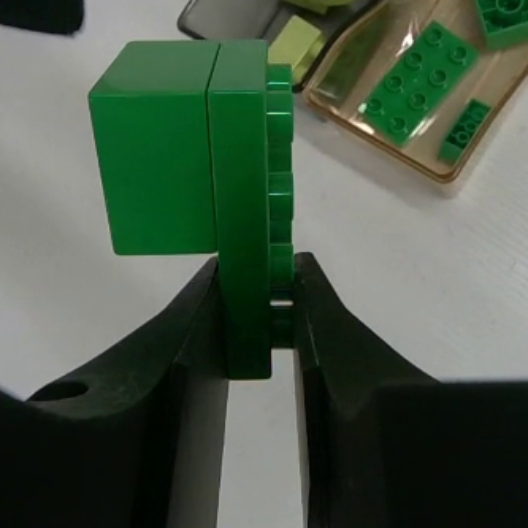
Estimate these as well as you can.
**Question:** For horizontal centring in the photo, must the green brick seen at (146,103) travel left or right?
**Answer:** right

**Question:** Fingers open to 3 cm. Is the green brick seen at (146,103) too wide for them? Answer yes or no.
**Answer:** no

